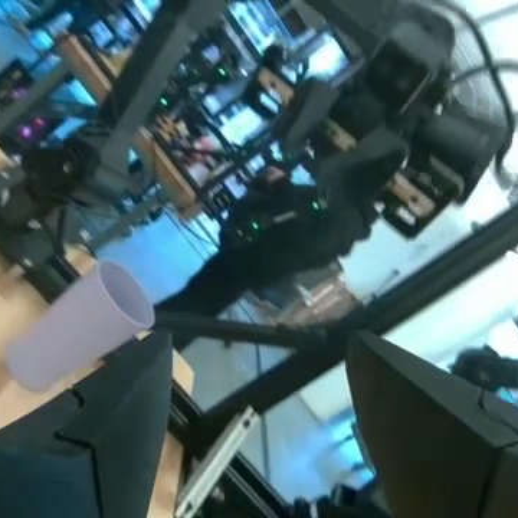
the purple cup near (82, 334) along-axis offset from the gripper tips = 27.4 cm
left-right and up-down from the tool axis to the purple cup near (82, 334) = 14.1 cm to the left, 14.7 cm down
